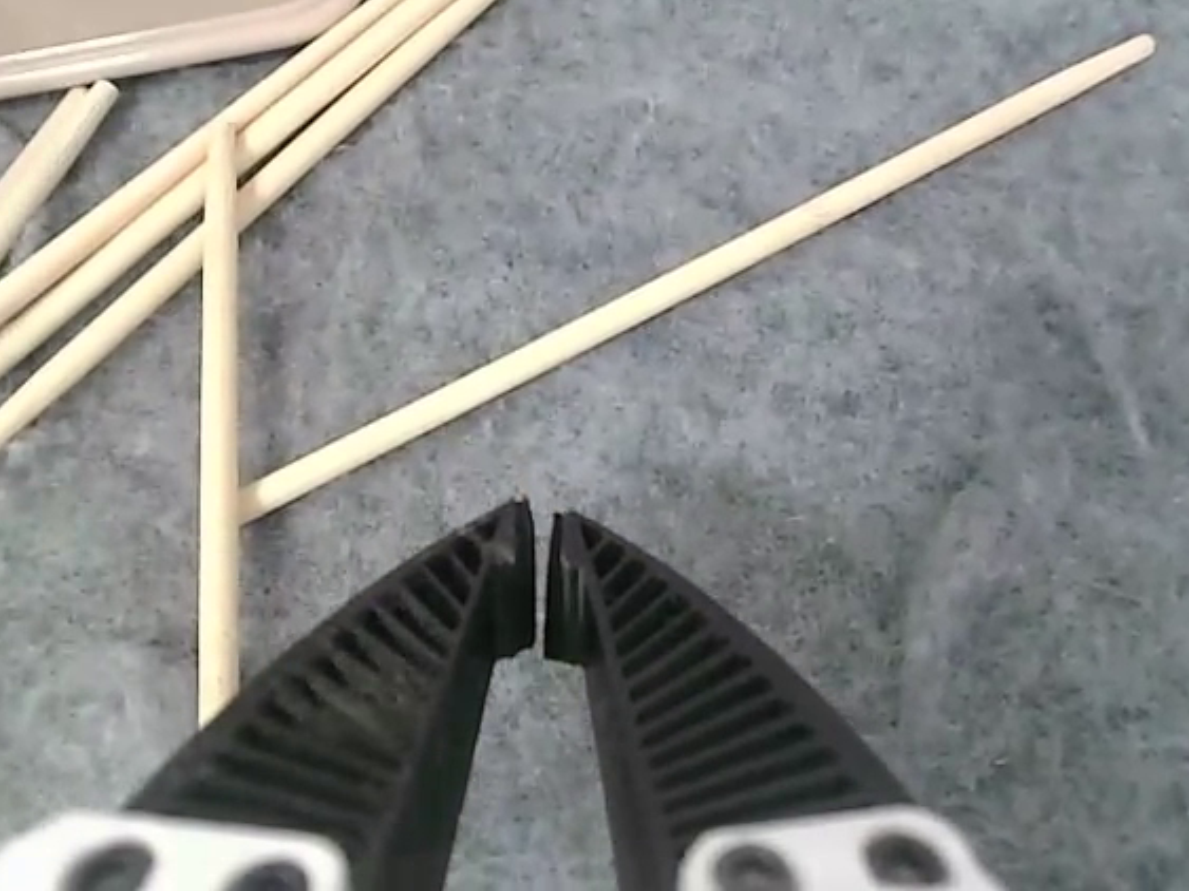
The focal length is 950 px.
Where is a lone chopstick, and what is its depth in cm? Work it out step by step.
Pixel: (710, 279)
Endpoints: (239, 509), (1153, 43)
Apparent size = √((1153 − 239)² + (509 − 43)²) = 1026 px
Actual size ≈ 19.3 cm
Distance from the camera = focal length × actual size ÷ apparent size = 950 × 19.3 ÷ 1026 = 17.9 cm
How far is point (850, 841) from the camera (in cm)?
7.6
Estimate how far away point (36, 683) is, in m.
0.15
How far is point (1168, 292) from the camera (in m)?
0.17
